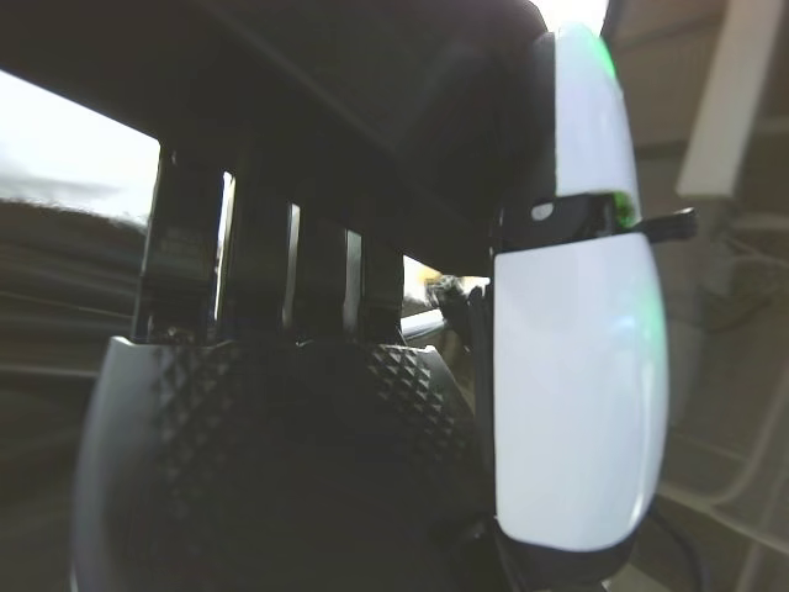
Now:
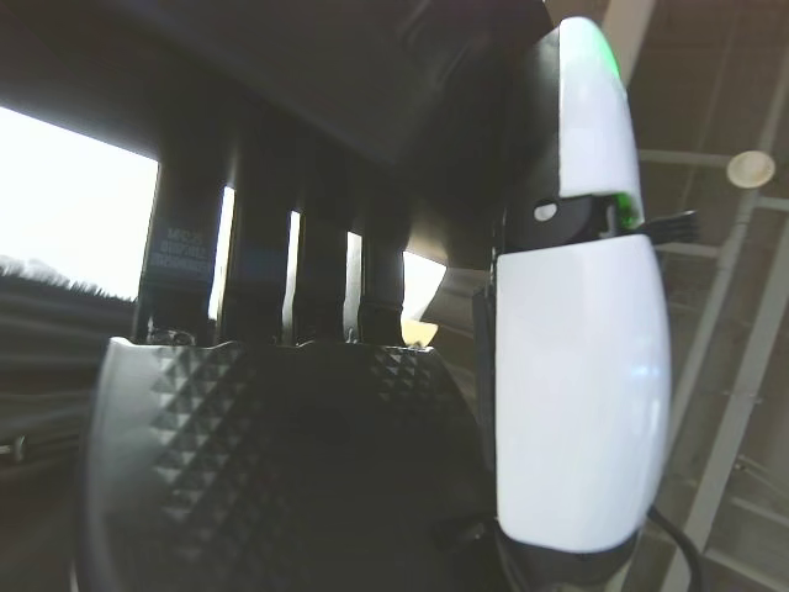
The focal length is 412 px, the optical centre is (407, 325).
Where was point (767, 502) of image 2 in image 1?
out of view
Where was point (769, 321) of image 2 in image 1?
out of view
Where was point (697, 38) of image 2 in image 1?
out of view
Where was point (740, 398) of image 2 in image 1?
out of view
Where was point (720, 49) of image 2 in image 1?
out of view
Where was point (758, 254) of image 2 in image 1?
out of view
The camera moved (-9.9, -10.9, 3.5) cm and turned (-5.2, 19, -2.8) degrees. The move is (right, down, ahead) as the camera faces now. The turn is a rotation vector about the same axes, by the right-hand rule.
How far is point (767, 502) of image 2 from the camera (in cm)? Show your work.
Match in image 1: out of view, so can't triangulate
Depth ≈ 199.5 cm
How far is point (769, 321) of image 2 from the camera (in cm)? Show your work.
Match in image 1: out of view, so can't triangulate
Depth ≈ 188.0 cm
